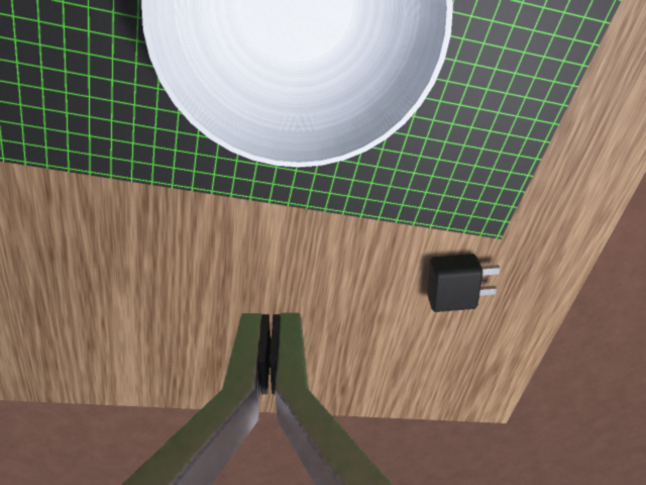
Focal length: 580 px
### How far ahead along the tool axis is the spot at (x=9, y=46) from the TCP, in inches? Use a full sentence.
The remaining forward travel before the fingers are even with the spot at (x=9, y=46) is 9.9 in.

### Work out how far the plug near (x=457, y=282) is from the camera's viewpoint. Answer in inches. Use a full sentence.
The plug near (x=457, y=282) lies at roughly 17.9 in from the camera.

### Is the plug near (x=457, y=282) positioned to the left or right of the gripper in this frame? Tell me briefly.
The plug near (x=457, y=282) is positioned to the gripper's right.

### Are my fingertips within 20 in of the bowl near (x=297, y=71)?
Yes

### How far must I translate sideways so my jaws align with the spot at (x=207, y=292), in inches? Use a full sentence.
For the fingers to line up with the spot at (x=207, y=292), the hand should shift 3.1 in left.

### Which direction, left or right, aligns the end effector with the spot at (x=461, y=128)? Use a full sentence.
From the hand's current position, the spot at (x=461, y=128) is to the right.

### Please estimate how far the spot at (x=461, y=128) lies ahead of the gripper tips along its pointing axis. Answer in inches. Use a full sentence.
Along the tool axis, the spot at (x=461, y=128) sits beyond the tool tip by 10.4 in.

